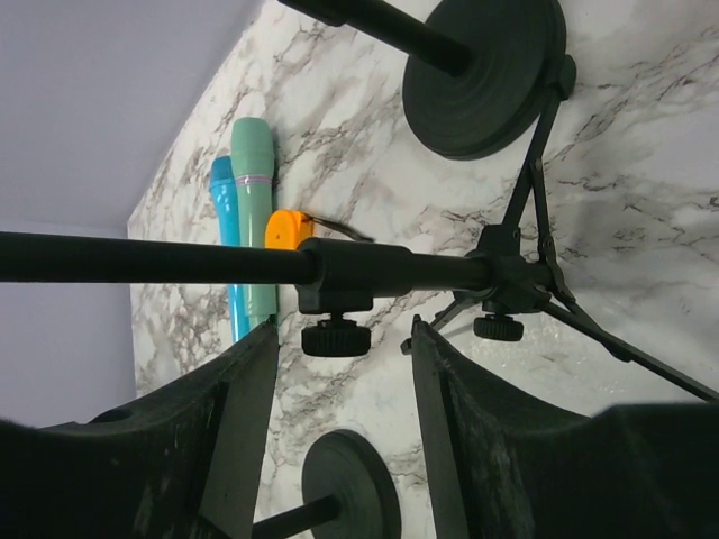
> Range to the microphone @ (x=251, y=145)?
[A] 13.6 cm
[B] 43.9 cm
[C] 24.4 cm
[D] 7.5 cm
[B]
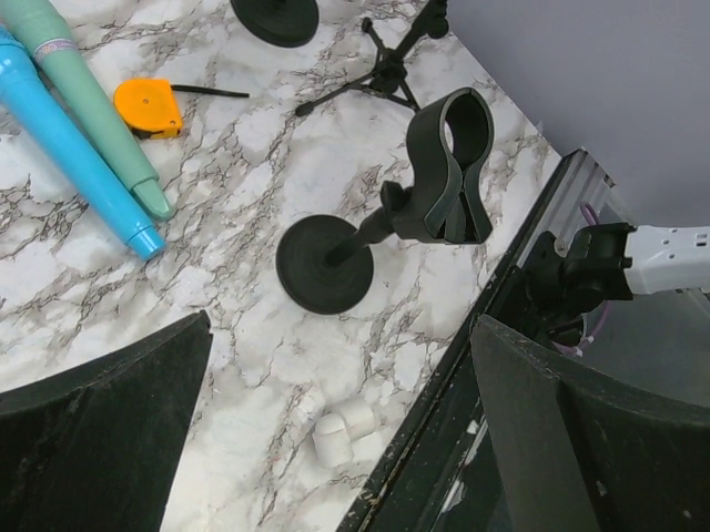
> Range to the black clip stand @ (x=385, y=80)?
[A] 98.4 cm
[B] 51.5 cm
[B]
